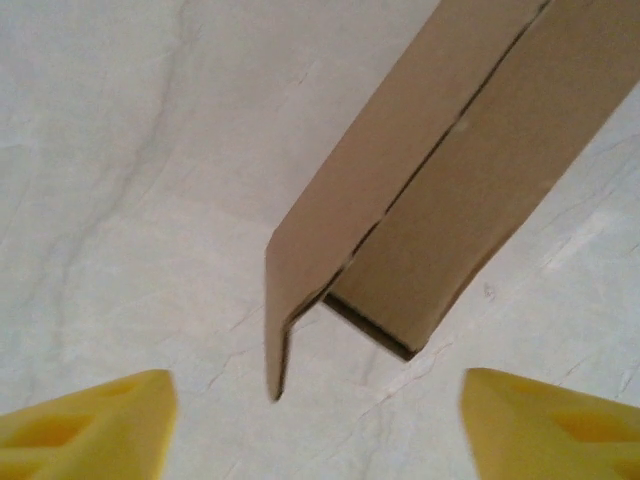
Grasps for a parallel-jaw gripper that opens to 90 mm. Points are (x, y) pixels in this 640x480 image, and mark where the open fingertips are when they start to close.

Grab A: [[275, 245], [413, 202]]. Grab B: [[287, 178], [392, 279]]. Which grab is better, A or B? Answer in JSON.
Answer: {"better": "B", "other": "slips"}

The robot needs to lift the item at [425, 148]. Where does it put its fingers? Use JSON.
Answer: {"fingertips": [[312, 168], [405, 251]]}

